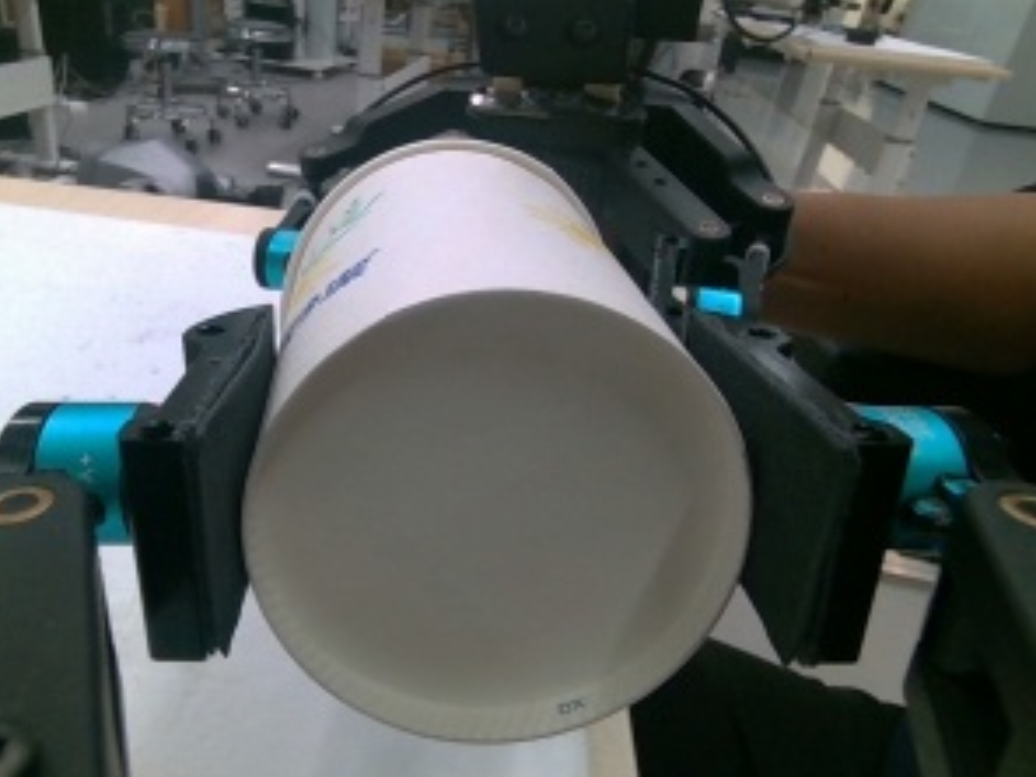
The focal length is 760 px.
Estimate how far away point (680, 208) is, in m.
0.179
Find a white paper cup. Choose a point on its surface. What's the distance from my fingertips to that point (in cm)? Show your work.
Where the fingertips would meet: pixel (474, 406), depth ≈ 11.4 cm
White paper cup: pixel (498, 495), depth ≈ 7.7 cm
Forward = object depth − fingertip depth = 7.7 − 11.4 = -3.7 cm
Right of the fingertips ≈ -0.1 cm
Down from the fingertips ≈ 0.7 cm
Total distance = √(forward² + right² + down²) = √((-3.7)² + (-0.1)² + 0.7²) = 3.8 cm
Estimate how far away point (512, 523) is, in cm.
7.8
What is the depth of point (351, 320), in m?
0.077
